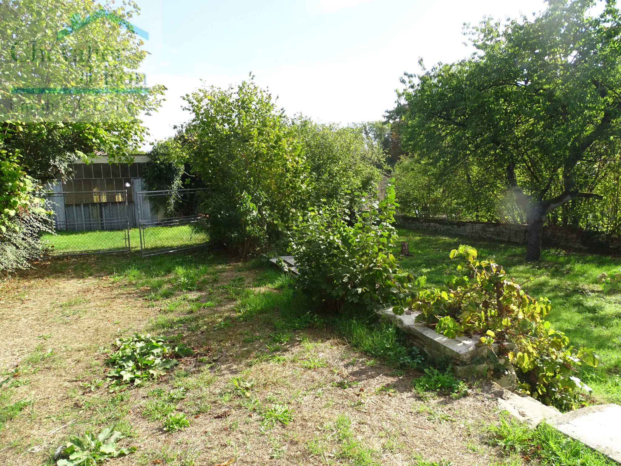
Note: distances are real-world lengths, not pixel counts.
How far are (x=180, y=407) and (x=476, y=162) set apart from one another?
10774 millimetres

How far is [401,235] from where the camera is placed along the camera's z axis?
14.6 meters

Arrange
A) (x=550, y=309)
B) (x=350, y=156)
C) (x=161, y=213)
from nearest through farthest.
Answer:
1. (x=550, y=309)
2. (x=350, y=156)
3. (x=161, y=213)

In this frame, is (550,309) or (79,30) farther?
(79,30)

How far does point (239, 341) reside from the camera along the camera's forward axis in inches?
162

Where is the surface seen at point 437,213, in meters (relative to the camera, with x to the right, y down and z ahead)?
(5.56, -0.85, 16.16)

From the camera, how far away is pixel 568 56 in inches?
328

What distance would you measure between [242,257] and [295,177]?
247 cm

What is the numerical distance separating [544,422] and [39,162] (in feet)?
34.6

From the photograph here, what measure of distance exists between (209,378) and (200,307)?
7.36 feet

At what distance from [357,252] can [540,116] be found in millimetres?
6832

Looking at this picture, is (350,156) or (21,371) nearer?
(21,371)

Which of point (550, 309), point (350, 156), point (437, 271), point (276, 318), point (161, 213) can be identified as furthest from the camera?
point (161, 213)

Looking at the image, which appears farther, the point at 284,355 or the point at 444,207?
the point at 444,207

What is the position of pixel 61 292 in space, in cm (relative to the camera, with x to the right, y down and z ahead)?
(-446, 106, 658)

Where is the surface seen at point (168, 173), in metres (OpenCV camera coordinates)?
(-7.71, -3.25, 19.95)

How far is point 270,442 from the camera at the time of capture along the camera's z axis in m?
2.37

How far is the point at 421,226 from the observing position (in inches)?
643

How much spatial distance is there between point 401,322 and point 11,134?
8501 mm

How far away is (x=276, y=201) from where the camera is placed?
372 inches

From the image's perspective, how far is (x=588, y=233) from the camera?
995 centimetres

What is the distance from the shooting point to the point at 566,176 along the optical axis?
9016mm

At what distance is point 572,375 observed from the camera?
12.3ft
